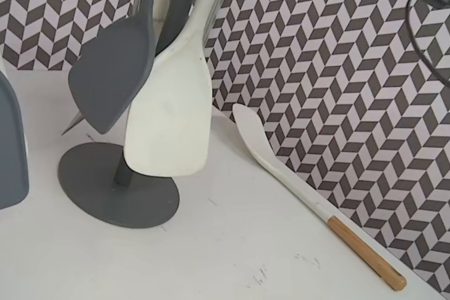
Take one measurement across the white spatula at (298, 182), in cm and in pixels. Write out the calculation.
True span ≈ 33.5 cm
Opposite edges: (232, 110), (395, 290)
Apparent span = √((395 − 232)² + (290 − 110)²) = 243 px
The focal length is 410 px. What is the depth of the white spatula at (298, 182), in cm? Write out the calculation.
Distance from the camera = focal length × true span ÷ apparent span = 410 × 33.5 ÷ 243 = 56.5 cm
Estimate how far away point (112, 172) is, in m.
0.477
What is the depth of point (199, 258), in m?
0.430
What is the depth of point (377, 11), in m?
0.634
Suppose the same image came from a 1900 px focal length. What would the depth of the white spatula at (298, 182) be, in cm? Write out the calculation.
Distance from the camera = focal length × true span ÷ apparent span = 1900 × 33.5 ÷ 243 = 261.9 cm
